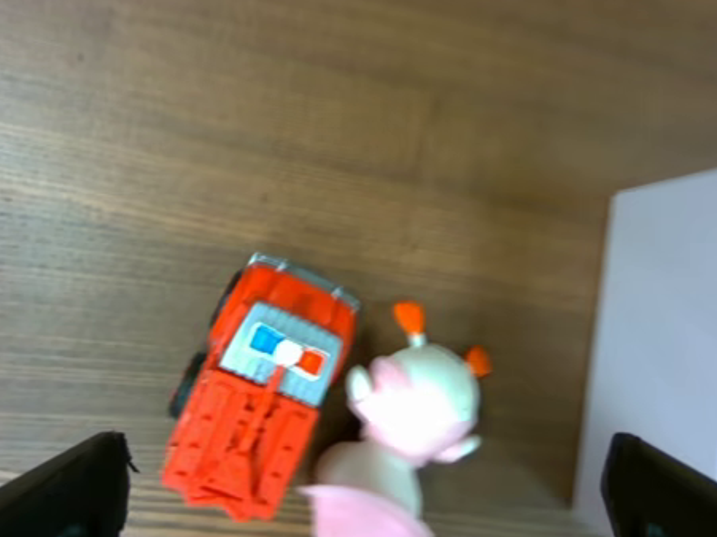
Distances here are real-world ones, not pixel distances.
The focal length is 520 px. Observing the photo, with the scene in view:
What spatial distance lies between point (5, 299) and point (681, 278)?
0.315 metres

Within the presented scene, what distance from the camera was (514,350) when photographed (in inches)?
11.36

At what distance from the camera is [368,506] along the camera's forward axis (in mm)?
216

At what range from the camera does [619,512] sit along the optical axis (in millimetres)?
88

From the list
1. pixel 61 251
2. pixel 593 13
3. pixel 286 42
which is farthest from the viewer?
pixel 593 13

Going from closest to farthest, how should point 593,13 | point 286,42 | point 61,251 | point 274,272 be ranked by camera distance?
point 274,272, point 61,251, point 286,42, point 593,13

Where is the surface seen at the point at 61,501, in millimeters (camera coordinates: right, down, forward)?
(-44, 34, 75)

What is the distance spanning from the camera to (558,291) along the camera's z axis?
29.5cm

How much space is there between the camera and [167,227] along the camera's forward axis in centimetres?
25.3

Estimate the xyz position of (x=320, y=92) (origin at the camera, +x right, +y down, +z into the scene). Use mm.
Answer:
(-20, -91, 270)

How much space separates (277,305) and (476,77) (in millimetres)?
178

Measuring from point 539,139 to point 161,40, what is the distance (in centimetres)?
20.8

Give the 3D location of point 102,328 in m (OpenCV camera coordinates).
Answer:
(-0.121, 0.028, 0.246)

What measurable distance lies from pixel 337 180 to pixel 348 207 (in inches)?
0.60

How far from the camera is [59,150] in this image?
0.801 feet

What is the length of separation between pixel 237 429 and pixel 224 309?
5.2 cm

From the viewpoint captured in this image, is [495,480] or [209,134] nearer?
[209,134]

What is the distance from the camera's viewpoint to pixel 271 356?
0.192 meters

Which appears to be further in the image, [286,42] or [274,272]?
[286,42]

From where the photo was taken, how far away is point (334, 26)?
0.892 ft

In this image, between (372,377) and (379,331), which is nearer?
(372,377)

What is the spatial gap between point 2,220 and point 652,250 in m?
0.316

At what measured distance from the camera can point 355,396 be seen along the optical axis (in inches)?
9.35
